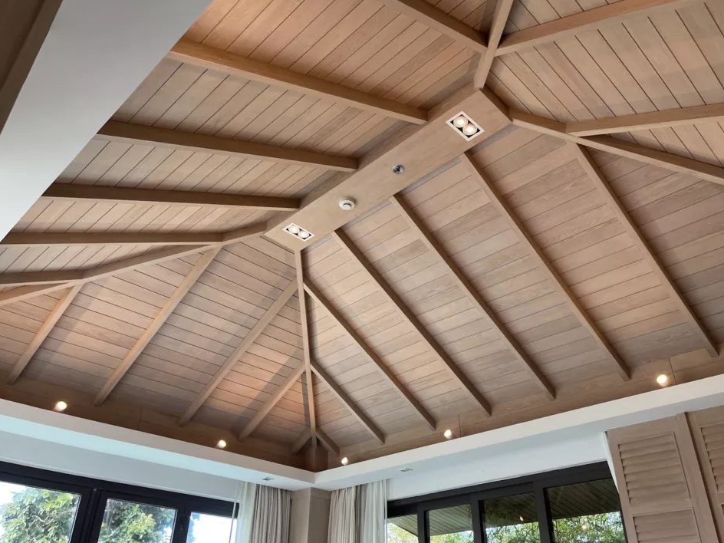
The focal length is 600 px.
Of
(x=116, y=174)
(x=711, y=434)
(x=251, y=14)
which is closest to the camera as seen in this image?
(x=251, y=14)

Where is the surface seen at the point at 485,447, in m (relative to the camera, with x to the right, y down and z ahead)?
(0.98, 1.39, 4.69)

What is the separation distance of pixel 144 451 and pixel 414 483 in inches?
95.1

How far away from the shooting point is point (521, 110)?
334cm

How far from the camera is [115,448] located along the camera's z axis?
4876 millimetres

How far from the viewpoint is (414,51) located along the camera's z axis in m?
2.95

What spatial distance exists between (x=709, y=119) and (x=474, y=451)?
9.99 feet

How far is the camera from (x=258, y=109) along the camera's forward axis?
3.01 meters

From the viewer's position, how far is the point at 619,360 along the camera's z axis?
13.7 feet

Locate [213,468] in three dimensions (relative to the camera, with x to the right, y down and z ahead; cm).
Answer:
(-135, 179, 542)

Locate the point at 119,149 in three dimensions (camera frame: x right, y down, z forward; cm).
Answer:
(-119, -60, 296)

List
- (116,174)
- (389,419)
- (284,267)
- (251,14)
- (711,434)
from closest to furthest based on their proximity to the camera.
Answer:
(251,14) → (116,174) → (711,434) → (284,267) → (389,419)

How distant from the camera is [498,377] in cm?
474

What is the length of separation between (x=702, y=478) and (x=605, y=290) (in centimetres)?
132

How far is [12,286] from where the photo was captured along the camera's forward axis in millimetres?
3992

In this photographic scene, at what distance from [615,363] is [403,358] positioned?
5.39 feet

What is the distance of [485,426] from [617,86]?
9.68 ft

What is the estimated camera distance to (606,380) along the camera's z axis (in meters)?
4.34

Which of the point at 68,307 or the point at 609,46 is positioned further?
the point at 68,307

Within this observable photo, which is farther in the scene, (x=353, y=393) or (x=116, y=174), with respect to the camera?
(x=353, y=393)

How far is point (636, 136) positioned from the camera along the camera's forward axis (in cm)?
318

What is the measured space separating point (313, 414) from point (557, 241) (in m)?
2.94

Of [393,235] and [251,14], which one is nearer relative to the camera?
[251,14]
